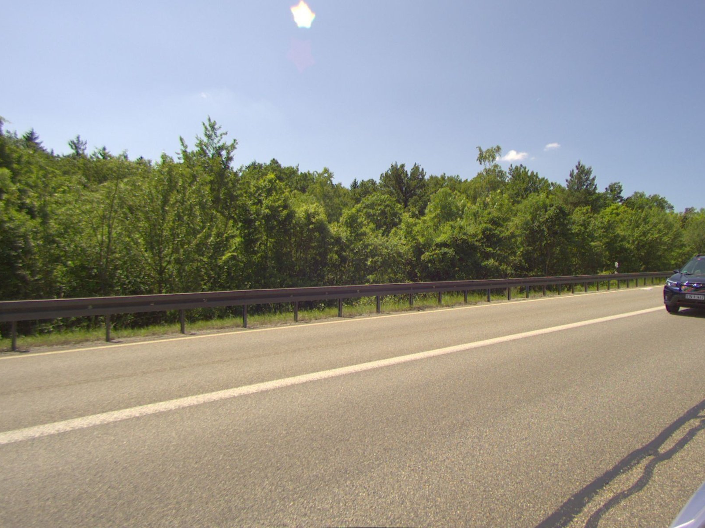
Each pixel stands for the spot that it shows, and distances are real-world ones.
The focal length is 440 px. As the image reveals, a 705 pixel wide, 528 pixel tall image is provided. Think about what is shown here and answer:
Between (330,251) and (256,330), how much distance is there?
579 inches

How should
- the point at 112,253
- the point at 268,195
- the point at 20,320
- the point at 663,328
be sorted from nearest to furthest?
the point at 20,320, the point at 663,328, the point at 112,253, the point at 268,195

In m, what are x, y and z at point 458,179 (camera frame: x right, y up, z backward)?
(16.08, 12.23, -65.12)

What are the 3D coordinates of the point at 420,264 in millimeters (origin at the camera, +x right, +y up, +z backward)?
(3400, -27, -21636)

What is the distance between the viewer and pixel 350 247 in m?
21.8

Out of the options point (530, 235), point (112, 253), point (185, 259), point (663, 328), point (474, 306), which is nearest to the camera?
point (663, 328)

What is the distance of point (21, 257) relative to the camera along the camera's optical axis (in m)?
14.3

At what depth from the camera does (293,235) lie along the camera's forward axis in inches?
898

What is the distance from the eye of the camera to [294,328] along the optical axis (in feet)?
30.4

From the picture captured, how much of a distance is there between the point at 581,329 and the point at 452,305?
523 centimetres

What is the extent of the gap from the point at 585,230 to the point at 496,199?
43.8 ft

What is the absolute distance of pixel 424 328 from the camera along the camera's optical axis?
929 centimetres

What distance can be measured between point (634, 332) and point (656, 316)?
3678 mm

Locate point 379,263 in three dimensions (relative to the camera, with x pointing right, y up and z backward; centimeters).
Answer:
(131, 1, -2124)

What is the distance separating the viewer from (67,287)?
1513 centimetres

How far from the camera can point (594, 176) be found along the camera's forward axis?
40.2 meters

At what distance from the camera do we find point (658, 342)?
7749 mm

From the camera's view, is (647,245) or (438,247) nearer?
(438,247)

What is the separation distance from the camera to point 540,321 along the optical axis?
10.2 metres

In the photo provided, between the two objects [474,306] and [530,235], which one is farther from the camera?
[530,235]

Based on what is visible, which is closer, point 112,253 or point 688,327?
point 688,327

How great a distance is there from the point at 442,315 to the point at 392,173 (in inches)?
1789

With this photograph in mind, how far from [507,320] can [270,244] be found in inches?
512
